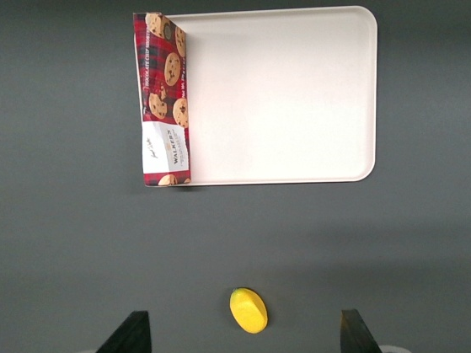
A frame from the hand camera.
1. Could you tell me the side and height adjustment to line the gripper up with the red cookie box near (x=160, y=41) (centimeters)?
13.2 centimeters to the left, 22.8 centimeters up
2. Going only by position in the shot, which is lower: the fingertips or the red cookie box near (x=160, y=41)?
the fingertips
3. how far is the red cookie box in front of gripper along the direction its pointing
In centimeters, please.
32.6 centimeters
